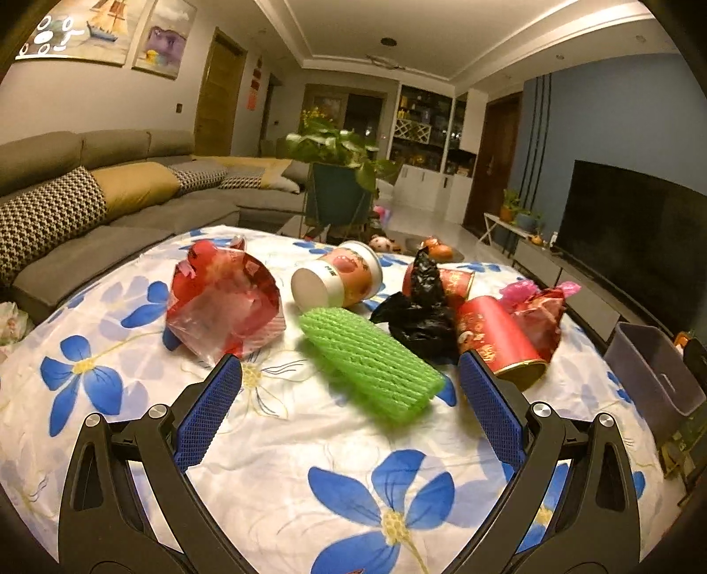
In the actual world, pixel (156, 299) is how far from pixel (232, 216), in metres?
1.4

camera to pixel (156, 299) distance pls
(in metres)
0.2

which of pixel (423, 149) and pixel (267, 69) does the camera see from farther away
pixel (423, 149)

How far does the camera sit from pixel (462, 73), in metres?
3.2

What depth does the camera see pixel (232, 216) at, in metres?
1.4

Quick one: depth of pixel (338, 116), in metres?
4.4

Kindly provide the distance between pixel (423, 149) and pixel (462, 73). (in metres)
1.7

